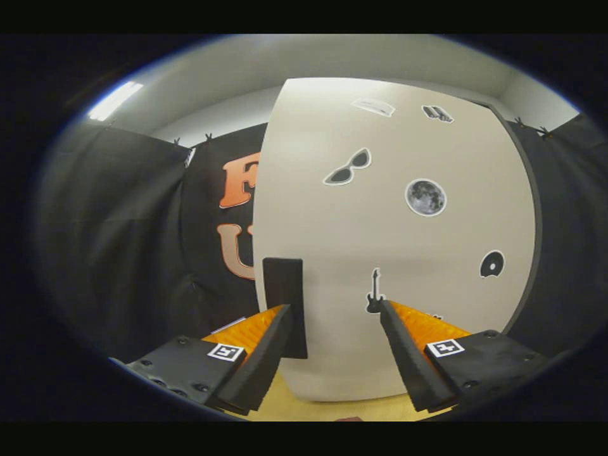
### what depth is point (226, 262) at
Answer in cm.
100.4 cm

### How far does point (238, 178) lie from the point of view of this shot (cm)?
102.2 cm

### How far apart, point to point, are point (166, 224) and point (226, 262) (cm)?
47.0 cm

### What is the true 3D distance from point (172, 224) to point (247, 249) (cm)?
53.4 cm

